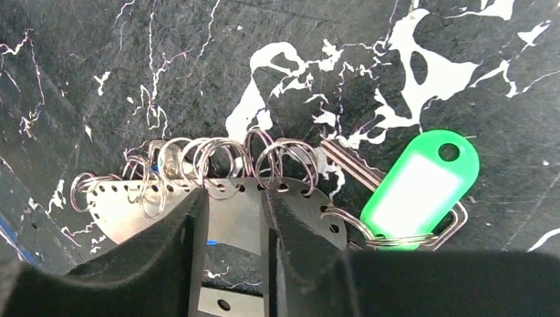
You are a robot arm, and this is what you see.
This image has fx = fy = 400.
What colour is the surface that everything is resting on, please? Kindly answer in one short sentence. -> The surface is black or dark grey with white marbled veins.
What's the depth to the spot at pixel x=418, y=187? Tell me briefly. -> About 13.0 centimetres.
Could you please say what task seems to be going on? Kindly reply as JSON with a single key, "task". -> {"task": "handling a metal strip with rings and a tag attached"}
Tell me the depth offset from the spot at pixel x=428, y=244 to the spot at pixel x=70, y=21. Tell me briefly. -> 4.3 centimetres more distance.
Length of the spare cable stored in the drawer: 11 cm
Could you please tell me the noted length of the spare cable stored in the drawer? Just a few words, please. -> 11 cm
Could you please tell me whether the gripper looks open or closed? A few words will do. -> Slightly open
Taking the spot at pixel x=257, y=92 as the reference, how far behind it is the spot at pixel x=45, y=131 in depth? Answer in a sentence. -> The gap is 7.8 centimetres.
